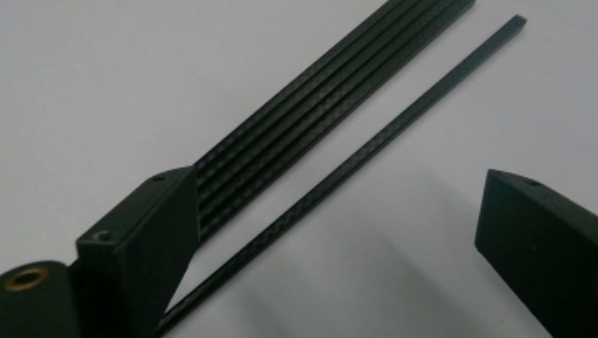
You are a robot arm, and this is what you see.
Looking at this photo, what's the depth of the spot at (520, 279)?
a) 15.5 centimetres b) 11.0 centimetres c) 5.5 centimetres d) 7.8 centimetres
d)
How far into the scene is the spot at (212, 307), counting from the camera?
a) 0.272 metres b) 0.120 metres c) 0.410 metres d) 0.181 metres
b)
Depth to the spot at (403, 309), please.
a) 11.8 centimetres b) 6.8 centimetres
a)
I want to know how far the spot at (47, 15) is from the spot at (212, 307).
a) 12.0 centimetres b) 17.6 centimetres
b)
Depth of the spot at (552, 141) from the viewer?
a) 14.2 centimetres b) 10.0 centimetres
a)
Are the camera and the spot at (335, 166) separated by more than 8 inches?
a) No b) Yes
a)
